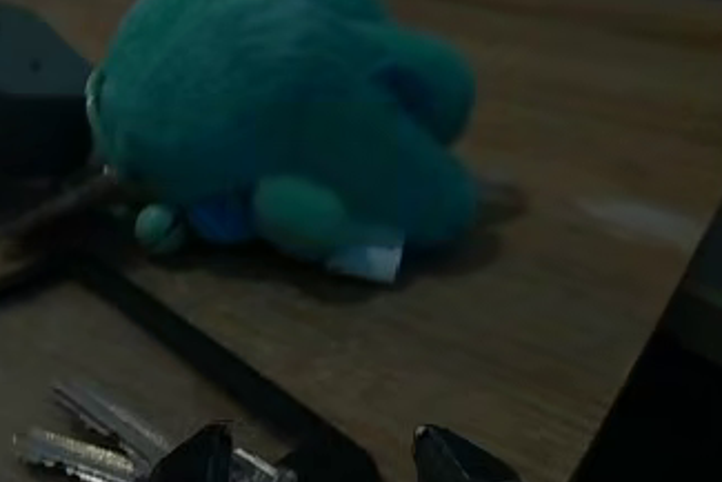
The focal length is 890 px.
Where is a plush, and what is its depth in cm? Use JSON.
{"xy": [263, 101], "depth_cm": 20.7}
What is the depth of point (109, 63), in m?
0.226
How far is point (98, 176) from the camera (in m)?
0.229
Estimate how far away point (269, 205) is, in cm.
21.1
